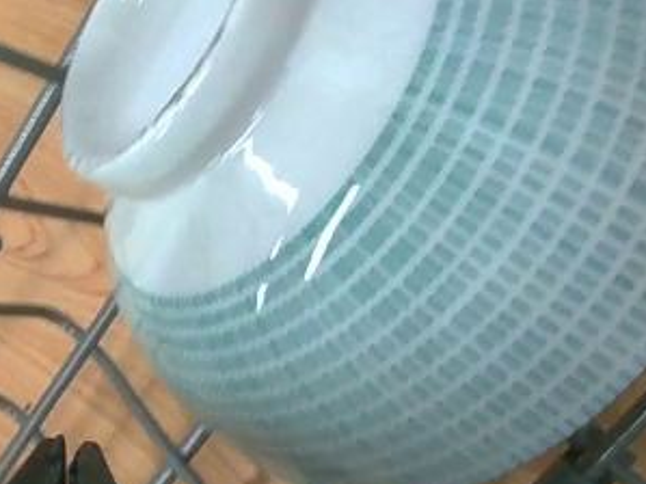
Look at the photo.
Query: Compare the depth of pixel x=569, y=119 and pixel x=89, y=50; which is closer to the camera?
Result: pixel x=569, y=119
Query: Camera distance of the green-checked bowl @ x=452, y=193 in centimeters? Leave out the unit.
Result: 11.6
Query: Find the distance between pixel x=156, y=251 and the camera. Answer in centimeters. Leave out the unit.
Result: 13.7
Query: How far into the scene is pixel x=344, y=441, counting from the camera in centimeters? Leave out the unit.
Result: 13.2
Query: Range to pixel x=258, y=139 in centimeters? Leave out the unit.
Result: 12.3
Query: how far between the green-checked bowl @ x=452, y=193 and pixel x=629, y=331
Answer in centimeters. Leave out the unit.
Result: 2.8
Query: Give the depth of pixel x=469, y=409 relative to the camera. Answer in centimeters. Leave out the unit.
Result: 12.5
